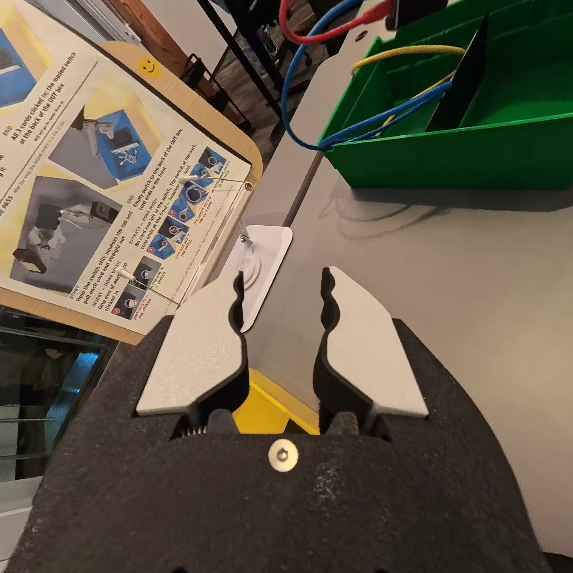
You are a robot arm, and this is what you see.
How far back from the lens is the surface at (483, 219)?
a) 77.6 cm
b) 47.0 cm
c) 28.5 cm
c) 28.5 cm
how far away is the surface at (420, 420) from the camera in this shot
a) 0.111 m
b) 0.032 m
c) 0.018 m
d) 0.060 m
d) 0.060 m
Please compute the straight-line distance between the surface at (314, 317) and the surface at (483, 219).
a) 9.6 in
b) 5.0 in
a) 9.6 in
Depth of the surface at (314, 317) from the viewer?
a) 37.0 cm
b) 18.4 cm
a) 37.0 cm
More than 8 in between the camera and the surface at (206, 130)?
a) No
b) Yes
b) Yes
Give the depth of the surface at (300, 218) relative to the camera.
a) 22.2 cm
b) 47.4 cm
b) 47.4 cm
